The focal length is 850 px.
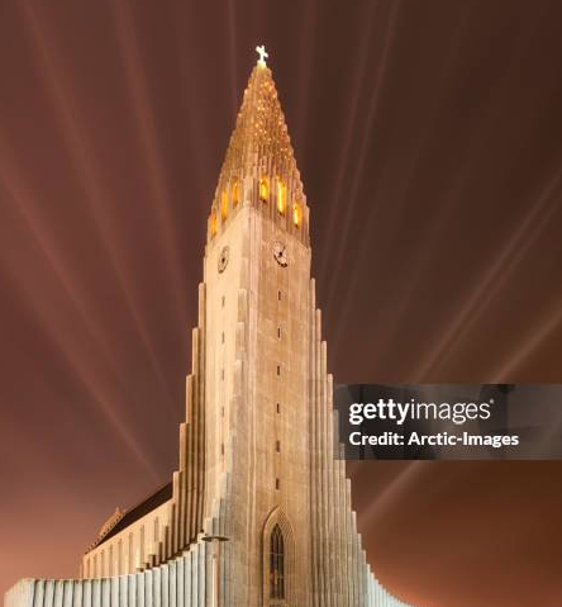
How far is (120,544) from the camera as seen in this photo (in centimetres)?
7912

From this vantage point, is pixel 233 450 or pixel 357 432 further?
pixel 233 450

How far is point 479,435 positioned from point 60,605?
77.5 feet

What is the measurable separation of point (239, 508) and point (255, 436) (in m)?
5.02

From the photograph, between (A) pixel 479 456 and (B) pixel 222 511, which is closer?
(A) pixel 479 456

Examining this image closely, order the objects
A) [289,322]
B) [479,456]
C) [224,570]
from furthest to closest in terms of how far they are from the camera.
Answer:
1. [289,322]
2. [224,570]
3. [479,456]

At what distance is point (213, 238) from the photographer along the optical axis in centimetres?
6639

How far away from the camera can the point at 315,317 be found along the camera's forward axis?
64.6 metres

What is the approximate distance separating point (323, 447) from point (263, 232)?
53.1 feet

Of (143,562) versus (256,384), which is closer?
(256,384)

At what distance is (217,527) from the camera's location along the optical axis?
51.2 metres

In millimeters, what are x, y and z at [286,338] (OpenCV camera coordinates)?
(415, 2560, 61319)

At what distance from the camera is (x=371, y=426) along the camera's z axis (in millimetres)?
44682

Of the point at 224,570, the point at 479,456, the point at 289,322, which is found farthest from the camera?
the point at 289,322

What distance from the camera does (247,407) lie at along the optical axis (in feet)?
185

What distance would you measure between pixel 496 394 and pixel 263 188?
90.4 feet

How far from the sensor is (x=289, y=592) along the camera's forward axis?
55208 millimetres

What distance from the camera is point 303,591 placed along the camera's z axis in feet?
184

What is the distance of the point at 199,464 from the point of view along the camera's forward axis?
58476 millimetres

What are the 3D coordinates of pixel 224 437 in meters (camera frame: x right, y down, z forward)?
(-3.72, 8.88, 56.30)

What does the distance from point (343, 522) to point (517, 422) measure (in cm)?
2111

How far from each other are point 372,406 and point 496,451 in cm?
720

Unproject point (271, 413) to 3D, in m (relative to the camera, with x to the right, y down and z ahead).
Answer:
(-0.65, 7.54, 58.18)
